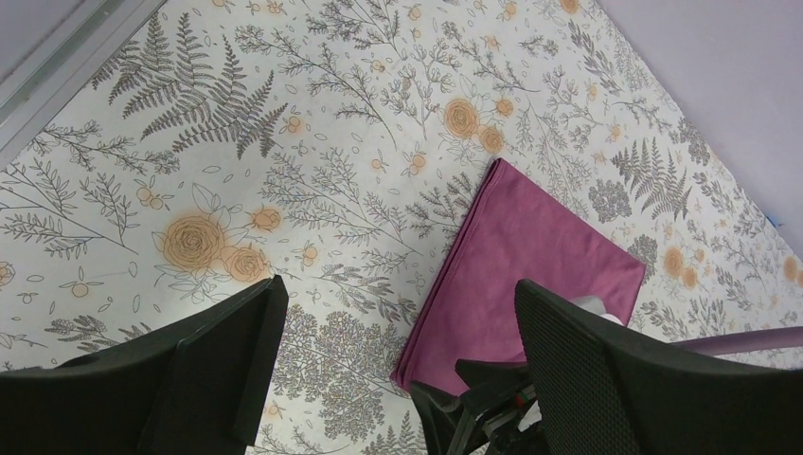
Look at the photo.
Q1. Is the thin cloth at 523,239 inside 80 centimetres of the manipulator's finger tips?
A1. yes

